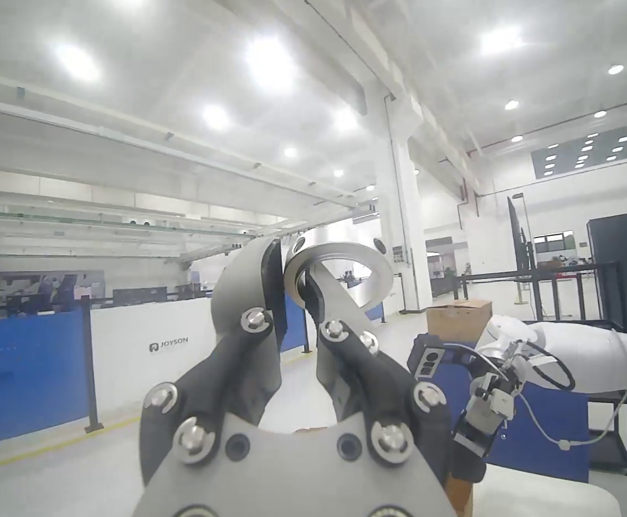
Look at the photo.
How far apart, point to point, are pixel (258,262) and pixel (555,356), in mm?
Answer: 480 mm
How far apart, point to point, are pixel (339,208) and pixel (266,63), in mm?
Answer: 3920 mm
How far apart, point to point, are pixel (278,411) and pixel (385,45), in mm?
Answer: 5711 mm
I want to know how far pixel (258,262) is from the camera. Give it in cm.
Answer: 11.1 cm
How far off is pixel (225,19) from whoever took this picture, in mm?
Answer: 3141 mm
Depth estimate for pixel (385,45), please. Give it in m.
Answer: 4.504 m
